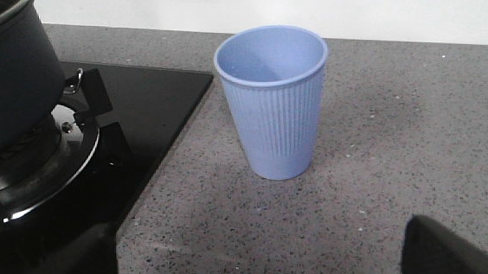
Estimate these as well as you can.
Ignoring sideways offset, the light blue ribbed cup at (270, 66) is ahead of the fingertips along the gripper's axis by 0.245 m.
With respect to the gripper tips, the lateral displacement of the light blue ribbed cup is 0.009 m to the right.
